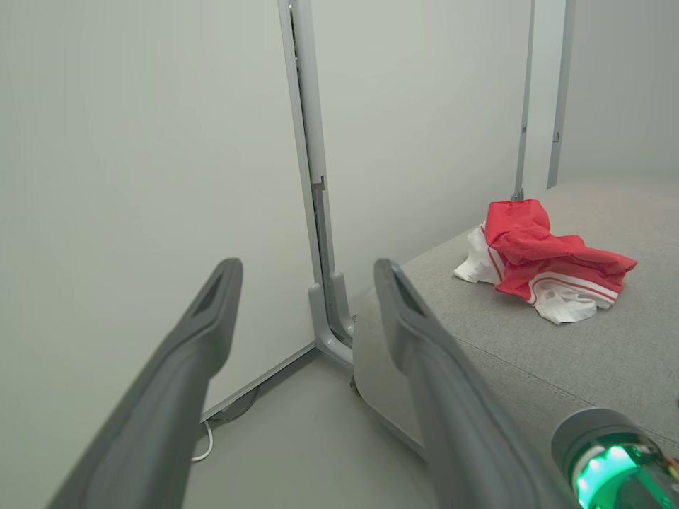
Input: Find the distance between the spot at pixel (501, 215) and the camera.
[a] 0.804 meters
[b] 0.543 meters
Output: b
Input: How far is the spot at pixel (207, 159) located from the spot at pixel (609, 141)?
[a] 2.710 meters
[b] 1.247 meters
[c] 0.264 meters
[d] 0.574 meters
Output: b
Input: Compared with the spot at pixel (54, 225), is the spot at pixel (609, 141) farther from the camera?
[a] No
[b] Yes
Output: b
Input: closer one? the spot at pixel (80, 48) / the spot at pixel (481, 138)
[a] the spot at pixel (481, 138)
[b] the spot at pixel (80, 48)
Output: b
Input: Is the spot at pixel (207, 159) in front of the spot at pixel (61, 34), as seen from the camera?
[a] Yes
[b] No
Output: b
